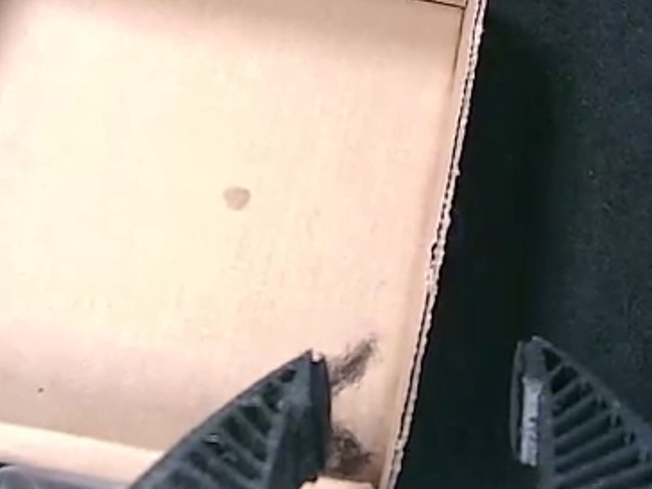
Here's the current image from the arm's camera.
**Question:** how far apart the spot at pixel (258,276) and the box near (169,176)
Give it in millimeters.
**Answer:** approximately 37 millimeters

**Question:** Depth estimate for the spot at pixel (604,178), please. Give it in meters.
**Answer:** approximately 0.208 meters

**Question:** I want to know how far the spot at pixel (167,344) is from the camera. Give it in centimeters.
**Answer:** approximately 20.1 centimeters

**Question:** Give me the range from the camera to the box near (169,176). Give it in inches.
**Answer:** approximately 8.6 inches

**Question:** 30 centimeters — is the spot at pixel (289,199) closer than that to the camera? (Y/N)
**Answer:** Y

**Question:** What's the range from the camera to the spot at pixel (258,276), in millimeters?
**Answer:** approximately 205 millimeters

